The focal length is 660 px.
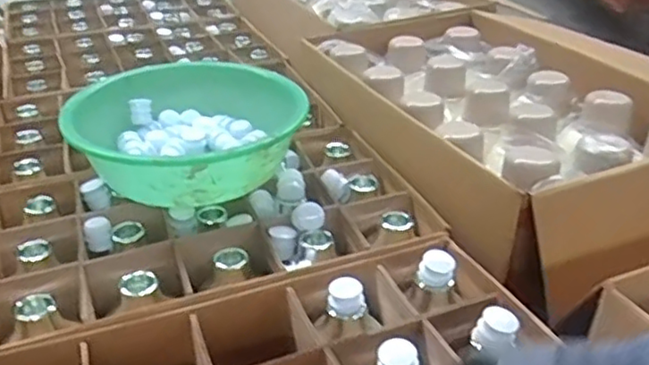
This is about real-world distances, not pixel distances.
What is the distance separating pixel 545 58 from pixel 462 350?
812mm

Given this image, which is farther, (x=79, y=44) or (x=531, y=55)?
(x=79, y=44)

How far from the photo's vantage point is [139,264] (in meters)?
0.86

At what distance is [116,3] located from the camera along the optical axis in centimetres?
190.9

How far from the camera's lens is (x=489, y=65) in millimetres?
1356

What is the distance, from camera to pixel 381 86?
4.124ft

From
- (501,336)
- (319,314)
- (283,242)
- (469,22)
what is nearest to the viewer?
(501,336)

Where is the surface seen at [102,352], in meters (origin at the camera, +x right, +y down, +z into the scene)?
(-0.245, 0.188, 0.726)

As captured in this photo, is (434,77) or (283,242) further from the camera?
(434,77)

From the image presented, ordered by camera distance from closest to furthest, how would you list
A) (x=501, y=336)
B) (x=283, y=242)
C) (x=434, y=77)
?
1. (x=501, y=336)
2. (x=283, y=242)
3. (x=434, y=77)

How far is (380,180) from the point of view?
1.06m

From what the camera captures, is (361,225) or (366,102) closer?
(361,225)

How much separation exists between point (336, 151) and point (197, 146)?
0.23 metres

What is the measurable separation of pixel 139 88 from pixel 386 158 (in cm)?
42.7

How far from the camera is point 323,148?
1.12 m

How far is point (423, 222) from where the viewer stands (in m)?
0.96

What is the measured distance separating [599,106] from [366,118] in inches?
15.82

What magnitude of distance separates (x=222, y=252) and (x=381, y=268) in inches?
8.18

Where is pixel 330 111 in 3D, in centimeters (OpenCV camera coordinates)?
(1.1, -13.8, 127.7)

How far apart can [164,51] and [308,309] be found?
970mm

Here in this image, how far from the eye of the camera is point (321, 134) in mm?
1161

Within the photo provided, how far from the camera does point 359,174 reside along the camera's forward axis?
1.07 metres

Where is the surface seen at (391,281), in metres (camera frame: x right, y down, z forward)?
(0.080, 0.119, 0.793)
